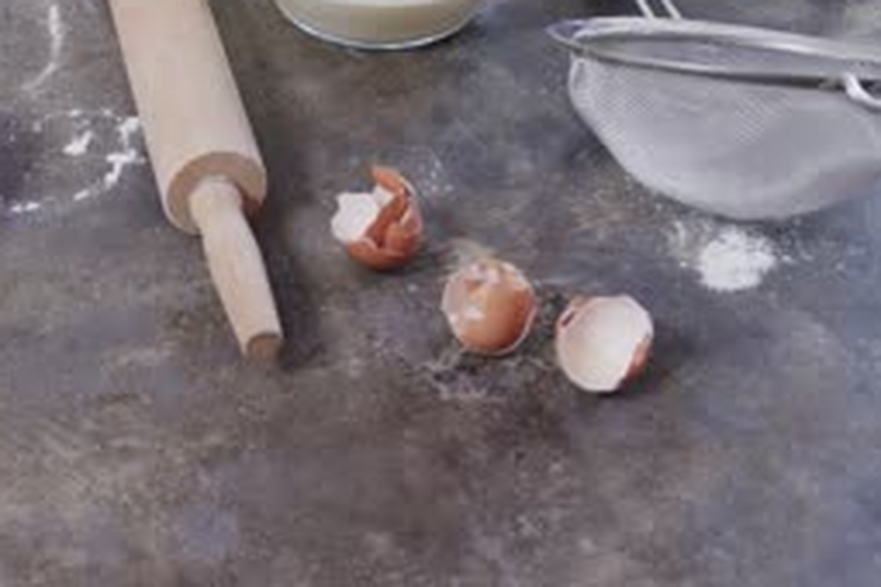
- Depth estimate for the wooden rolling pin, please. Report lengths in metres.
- 1.29 m
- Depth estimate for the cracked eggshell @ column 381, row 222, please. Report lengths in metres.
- 1.24 m
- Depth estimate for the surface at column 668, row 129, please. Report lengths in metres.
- 1.25 m
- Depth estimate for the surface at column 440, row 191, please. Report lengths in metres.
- 1.29 m
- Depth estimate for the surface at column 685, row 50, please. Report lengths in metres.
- 1.24 m
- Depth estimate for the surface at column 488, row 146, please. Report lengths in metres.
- 1.32 m
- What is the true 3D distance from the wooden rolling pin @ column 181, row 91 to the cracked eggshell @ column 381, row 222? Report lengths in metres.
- 0.13 m
